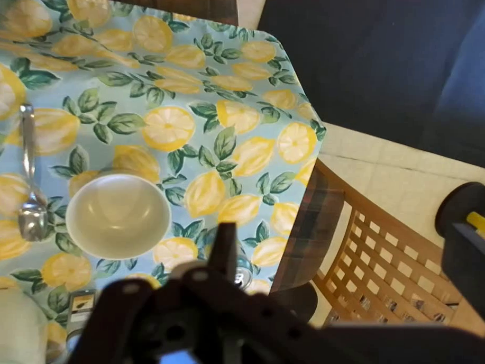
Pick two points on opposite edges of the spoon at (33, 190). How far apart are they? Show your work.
Actual span ~ 20.0 cm
Edge pixels: (33, 107), (33, 241)
Apparent span = 241 - 107 = 134 px
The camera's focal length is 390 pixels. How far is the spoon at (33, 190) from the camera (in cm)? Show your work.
Depth = focal length * actual span / apparent span = 390 * 20.0 / 134 = 58.2 cm
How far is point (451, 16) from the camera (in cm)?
157.9
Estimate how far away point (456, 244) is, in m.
0.151
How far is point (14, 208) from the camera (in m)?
0.575
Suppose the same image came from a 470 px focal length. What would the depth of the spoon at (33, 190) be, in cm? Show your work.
Depth = focal length * actual span / apparent span = 470 * 20.0 / 134 = 70.1 cm
